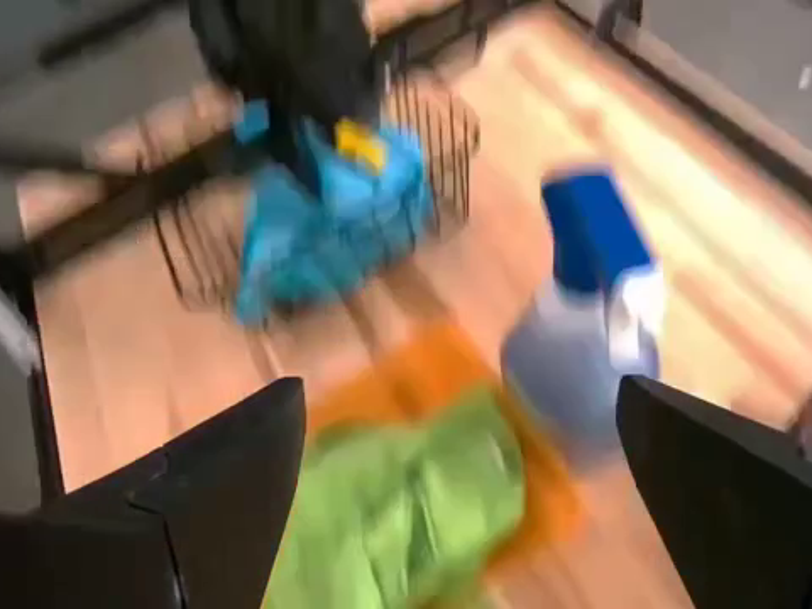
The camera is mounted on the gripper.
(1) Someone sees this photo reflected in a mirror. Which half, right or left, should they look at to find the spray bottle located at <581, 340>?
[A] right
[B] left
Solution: B
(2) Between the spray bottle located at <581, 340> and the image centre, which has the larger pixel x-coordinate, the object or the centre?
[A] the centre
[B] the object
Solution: B
